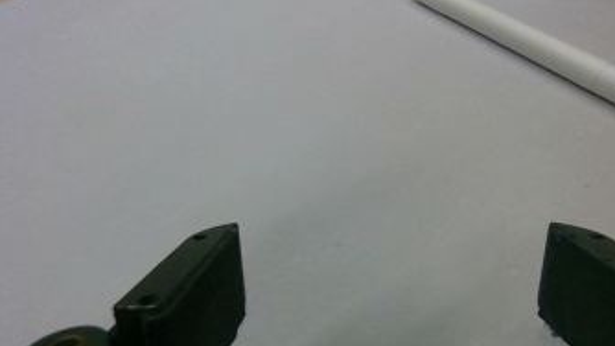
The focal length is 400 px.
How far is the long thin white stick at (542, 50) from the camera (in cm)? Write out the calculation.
Real size ≈ 1.5 cm
Edge pixels: (536, 63), (550, 35)
Size in pixels = √((550 - 536)² + (63 - 35)²) = 31 px
Depth = focal length · real size / size in pixels = 400 · 1.5 / 31 = 19.4 cm
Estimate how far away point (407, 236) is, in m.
0.152
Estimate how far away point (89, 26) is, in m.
0.255
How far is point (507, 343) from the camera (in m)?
0.128
